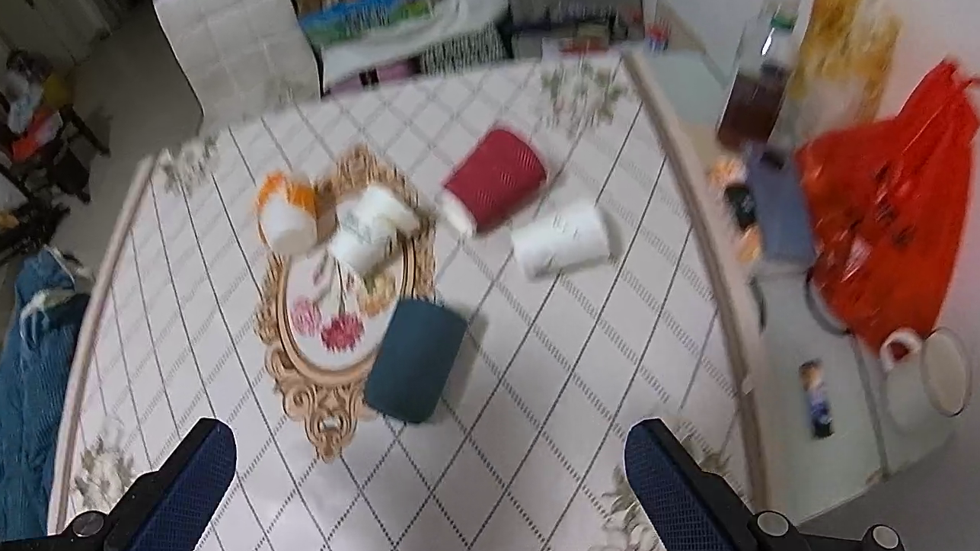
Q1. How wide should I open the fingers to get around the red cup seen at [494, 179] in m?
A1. 0.086

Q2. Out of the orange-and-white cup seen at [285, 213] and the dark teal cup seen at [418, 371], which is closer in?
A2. dark teal cup

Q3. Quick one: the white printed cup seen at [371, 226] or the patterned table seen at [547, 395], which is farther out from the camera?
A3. white printed cup

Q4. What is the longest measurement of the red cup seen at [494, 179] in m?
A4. 0.124

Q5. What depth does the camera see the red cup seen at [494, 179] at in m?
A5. 0.488

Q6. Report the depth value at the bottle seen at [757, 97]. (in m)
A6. 0.438

